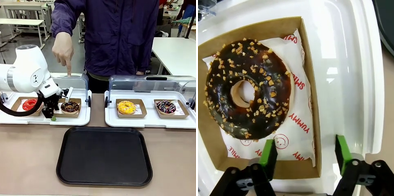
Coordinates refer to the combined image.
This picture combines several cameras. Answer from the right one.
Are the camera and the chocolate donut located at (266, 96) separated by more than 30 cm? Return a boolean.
false
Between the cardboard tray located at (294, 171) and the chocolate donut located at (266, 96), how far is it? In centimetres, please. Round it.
9 cm
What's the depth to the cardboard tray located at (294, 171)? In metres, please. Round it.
0.14 m
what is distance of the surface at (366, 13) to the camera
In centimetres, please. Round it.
10 cm
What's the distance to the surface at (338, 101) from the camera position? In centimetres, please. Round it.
14 cm
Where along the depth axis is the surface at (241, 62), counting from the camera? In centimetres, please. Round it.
11 cm
